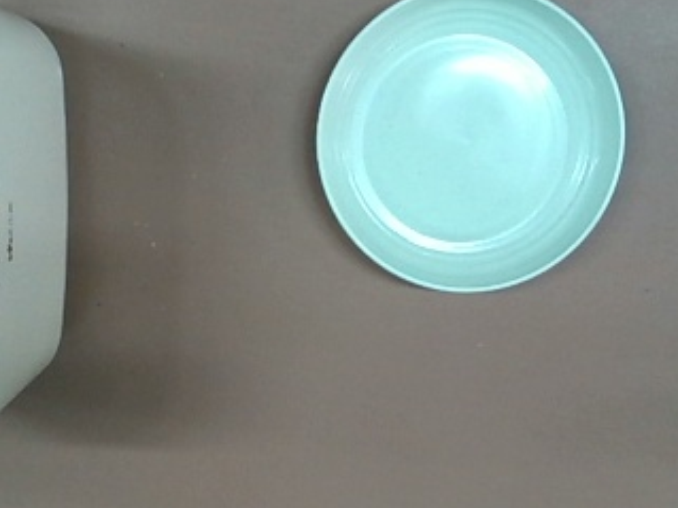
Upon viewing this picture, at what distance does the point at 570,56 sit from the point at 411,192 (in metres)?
0.135

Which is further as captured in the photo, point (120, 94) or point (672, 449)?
point (672, 449)

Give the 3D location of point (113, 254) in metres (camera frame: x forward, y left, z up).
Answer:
(0.560, 0.155, 0.000)

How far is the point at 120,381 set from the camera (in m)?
0.575

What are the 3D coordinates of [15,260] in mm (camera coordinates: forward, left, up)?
(439, 175, -3)

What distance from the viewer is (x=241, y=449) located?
58.6 centimetres

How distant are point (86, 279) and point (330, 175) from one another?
18.4 centimetres

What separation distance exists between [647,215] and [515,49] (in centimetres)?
14.7

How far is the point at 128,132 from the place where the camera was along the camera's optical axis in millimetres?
547

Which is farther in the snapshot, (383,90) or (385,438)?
(385,438)

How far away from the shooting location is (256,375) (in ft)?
1.896

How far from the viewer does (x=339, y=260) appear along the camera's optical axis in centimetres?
56.7

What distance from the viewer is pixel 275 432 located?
23.04 inches

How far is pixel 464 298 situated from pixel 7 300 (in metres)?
0.299

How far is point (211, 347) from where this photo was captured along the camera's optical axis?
22.58 inches

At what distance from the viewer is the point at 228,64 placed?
54.3 cm

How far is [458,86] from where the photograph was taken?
54.4 centimetres

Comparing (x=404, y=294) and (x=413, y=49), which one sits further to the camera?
(x=404, y=294)

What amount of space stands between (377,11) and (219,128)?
129mm

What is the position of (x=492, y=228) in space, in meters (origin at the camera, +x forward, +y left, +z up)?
(0.561, -0.103, 0.017)

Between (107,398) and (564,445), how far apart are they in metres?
0.327
